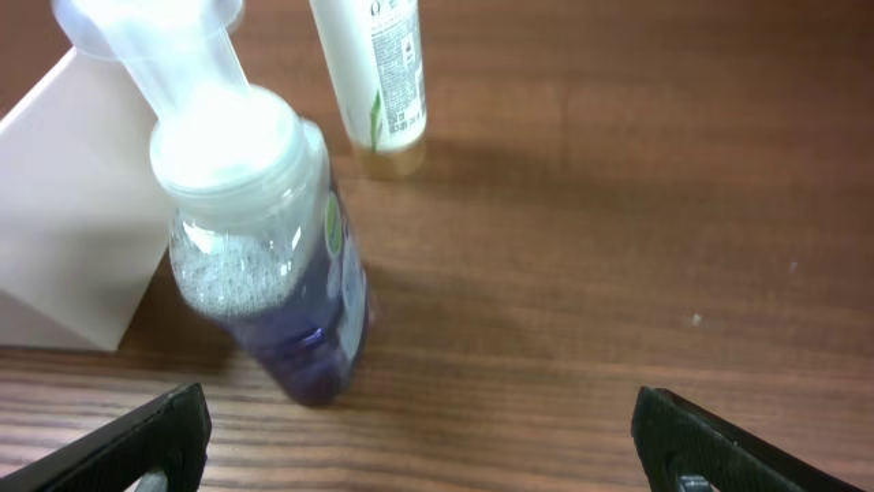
[request] If the camera may only move in a straight line, which of the tube or the pump bottle at column 266, row 246 is the longer trip to bump?
[reply] the tube
[request] If this image were projected onto a see-through screen, is the pump bottle at column 266, row 246 on the left or right for viewers behind the screen?
[reply] right
[request] A robot reported the tube as the more distant object compared with the pump bottle at column 266, row 246. Was that report accurate?
[reply] yes
